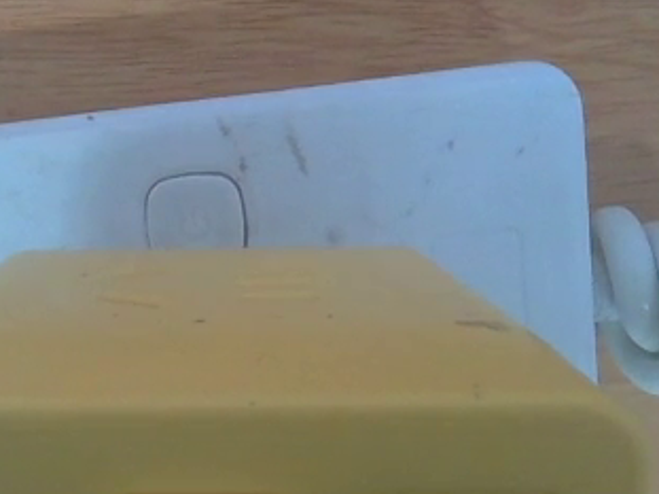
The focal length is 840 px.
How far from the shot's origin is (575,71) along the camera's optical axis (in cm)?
16.1

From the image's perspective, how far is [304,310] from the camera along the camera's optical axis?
80 millimetres

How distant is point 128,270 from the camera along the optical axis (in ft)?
0.321

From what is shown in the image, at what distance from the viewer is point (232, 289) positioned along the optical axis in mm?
89

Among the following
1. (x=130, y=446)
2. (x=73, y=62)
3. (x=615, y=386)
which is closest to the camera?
(x=130, y=446)

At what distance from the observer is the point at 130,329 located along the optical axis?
0.233 ft

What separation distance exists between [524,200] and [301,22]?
0.053 metres

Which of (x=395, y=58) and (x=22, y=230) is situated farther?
(x=395, y=58)

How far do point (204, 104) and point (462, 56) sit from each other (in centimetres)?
5.6

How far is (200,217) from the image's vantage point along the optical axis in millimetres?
126

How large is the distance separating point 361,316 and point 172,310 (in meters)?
0.018

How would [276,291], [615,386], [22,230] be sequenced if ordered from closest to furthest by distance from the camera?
[276,291]
[22,230]
[615,386]

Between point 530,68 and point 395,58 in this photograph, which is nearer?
point 530,68

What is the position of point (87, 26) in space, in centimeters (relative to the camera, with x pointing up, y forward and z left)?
(4.0, 14.9, 4.4)

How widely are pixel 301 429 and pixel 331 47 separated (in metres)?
0.112

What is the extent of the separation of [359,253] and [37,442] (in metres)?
0.068

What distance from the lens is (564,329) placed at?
0.439ft

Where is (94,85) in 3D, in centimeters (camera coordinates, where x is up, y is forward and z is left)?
(3.0, 15.0, 4.3)

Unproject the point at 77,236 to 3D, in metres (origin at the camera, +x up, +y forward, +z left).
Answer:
(0.002, 0.124, 0.039)

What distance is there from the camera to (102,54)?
149 millimetres

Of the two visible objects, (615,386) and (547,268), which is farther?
(615,386)

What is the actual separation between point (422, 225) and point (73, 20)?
0.074 meters

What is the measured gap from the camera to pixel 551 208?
0.432 ft
